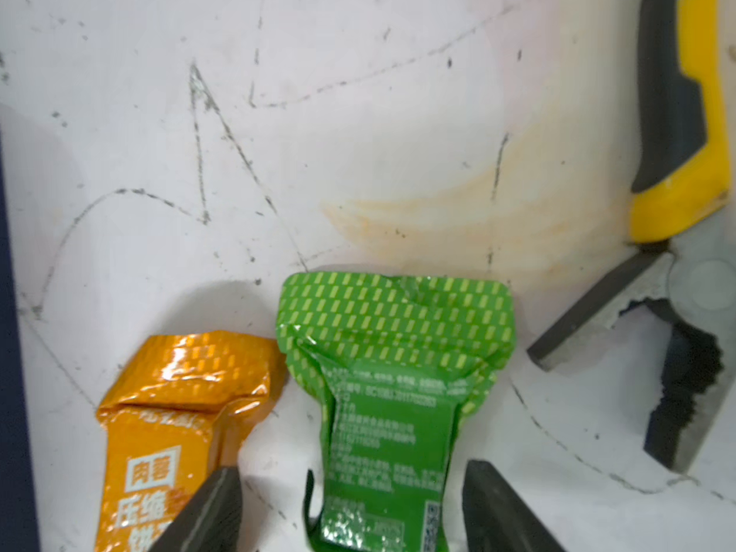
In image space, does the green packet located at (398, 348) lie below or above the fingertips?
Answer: above
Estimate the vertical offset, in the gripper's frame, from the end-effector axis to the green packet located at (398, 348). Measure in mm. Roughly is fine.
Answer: up 15
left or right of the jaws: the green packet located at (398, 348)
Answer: right
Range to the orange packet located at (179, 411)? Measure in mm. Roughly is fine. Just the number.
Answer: 121
